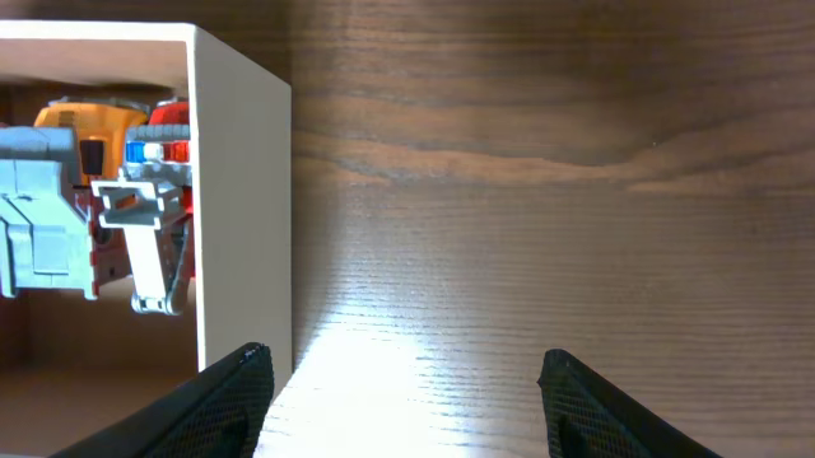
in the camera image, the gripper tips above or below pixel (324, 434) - Above
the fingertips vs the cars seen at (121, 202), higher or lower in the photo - Lower
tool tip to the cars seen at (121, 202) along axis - 9.1 cm
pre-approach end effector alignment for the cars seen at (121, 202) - Left by 12.1 cm, then up by 0.8 cm
